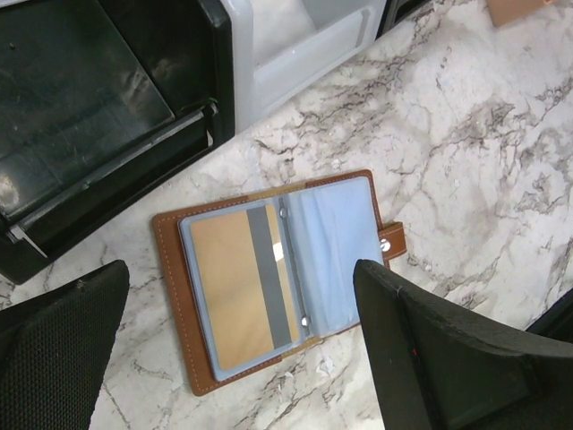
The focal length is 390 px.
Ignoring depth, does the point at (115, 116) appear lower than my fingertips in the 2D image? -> No.
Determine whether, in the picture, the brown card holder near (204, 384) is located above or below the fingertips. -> Below.
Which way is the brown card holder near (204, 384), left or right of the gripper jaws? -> Left.
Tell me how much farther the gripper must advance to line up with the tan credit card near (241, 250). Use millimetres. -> 50 mm.
